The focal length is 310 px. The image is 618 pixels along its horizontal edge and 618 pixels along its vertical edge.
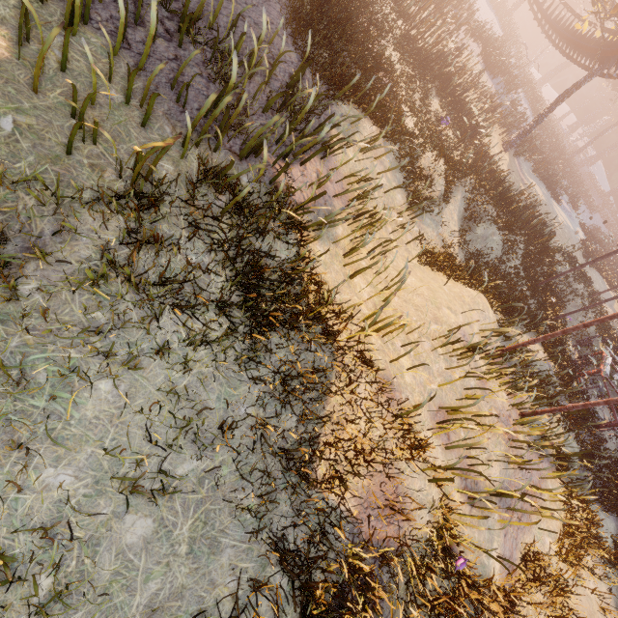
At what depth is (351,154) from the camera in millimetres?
9344

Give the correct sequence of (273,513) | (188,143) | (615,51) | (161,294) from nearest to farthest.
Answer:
(161,294) → (273,513) → (188,143) → (615,51)

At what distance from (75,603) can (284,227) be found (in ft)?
18.1

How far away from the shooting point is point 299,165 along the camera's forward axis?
701 cm

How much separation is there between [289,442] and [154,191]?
423 centimetres

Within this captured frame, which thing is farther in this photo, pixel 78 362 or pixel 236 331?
pixel 236 331

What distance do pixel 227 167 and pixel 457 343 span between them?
7.34 metres

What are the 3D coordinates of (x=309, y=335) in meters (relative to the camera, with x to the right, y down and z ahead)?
(0.01, 0.52, 6.02)

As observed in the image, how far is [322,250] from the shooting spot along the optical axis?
717cm

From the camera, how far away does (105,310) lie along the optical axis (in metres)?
3.54

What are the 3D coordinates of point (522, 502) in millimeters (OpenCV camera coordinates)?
(5965, 5399, 8617)

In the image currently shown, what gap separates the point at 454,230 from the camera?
13.2 metres

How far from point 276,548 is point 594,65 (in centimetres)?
3145

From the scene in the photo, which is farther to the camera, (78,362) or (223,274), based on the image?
(223,274)

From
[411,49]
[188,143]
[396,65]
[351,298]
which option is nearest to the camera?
[188,143]

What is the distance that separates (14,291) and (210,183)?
3.07 metres

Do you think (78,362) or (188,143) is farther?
(188,143)

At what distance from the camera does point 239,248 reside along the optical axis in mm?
4750

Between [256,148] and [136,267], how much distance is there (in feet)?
10.7

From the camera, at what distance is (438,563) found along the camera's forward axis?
6.01m

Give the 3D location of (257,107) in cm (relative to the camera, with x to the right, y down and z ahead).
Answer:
(-110, -427, 655)

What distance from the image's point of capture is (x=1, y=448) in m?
2.74

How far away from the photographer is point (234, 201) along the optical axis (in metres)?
4.84
